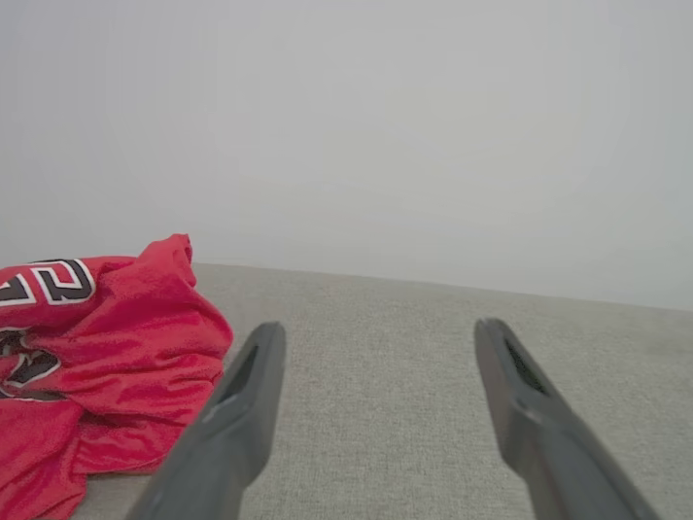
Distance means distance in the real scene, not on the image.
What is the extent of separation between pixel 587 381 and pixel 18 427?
0.330 metres

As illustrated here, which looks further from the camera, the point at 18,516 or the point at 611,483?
the point at 18,516

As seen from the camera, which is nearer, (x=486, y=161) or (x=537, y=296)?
(x=537, y=296)

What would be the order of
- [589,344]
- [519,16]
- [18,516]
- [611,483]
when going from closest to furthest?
[611,483] → [18,516] → [589,344] → [519,16]

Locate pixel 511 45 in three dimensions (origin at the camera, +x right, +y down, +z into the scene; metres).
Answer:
(0.183, -0.239, 0.515)

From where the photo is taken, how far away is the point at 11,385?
0.809ft

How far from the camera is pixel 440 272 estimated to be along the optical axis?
0.638 m

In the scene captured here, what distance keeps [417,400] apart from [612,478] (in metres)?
0.252

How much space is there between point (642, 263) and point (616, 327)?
0.318 m

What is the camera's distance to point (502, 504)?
0.789 ft

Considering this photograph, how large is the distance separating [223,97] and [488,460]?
1.537 ft

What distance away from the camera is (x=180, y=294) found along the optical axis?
10.98 inches

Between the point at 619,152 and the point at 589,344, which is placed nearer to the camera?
the point at 589,344

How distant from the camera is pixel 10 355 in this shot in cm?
25.1

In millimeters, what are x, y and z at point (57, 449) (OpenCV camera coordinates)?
(-137, 90, 234)

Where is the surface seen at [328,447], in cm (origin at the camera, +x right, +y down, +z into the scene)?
(-1.0, 10.7, 27.5)

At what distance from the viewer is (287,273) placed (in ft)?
1.526

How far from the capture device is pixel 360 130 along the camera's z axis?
56.0 centimetres

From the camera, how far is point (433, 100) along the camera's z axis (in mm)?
543

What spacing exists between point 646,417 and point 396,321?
187 mm

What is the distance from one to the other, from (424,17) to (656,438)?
1.474 feet

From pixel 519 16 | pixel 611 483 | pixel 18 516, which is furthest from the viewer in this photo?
pixel 519 16

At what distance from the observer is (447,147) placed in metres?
0.566
